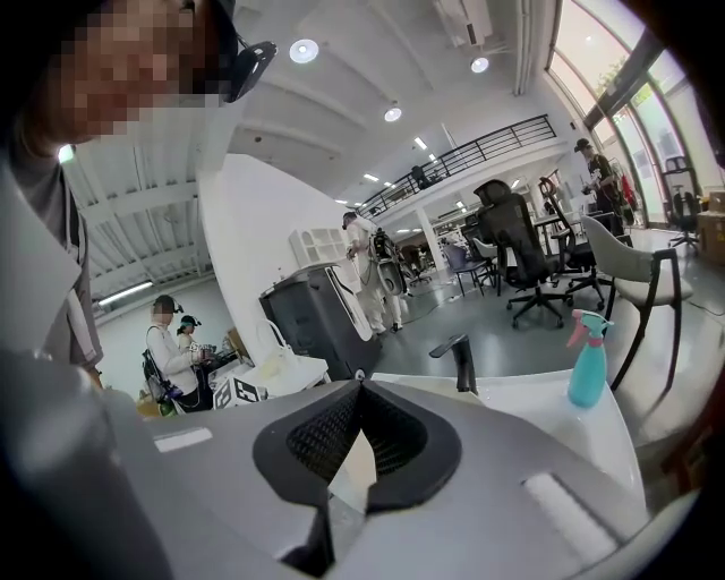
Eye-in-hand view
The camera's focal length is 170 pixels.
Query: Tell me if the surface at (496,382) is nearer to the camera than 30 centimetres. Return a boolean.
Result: False
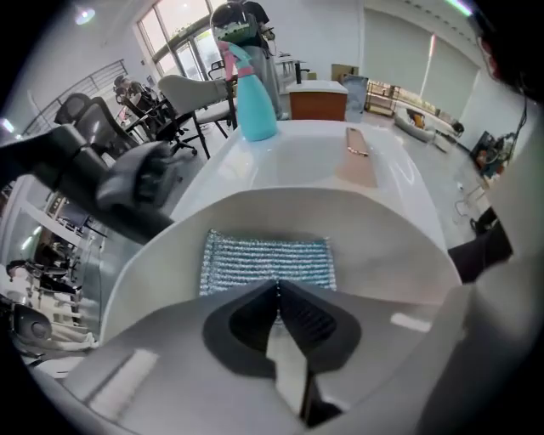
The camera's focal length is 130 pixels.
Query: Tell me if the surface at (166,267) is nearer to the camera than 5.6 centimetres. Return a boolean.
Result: False
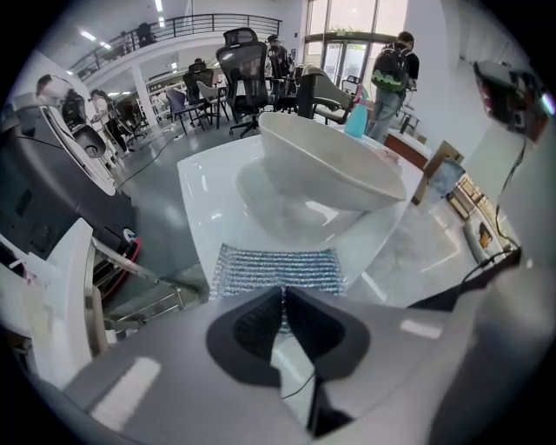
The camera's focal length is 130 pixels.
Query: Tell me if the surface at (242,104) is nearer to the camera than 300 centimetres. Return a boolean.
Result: True
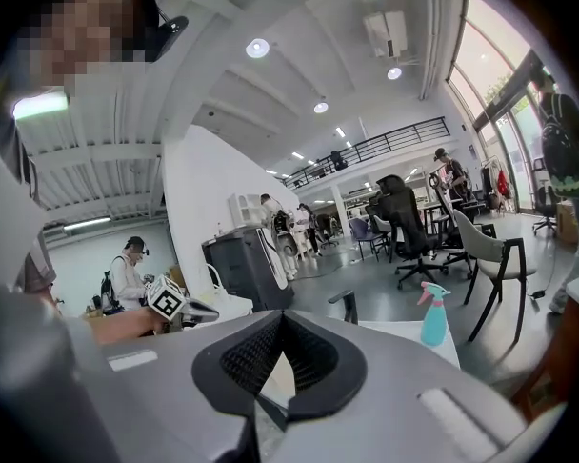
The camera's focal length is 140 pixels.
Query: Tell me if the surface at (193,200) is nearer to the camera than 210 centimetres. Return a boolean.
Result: True
